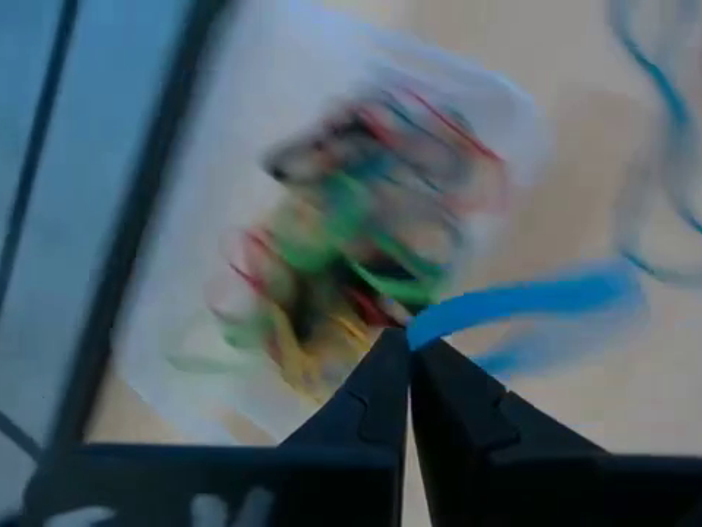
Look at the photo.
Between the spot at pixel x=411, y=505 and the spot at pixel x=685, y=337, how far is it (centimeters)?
16.9 cm.
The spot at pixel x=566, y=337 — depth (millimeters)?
235 mm.
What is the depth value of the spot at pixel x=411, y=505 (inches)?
10.7 in.
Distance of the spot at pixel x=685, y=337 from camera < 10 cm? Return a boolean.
False
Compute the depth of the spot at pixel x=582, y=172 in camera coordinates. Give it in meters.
0.228 m.
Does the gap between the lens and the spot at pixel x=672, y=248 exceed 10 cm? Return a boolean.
True
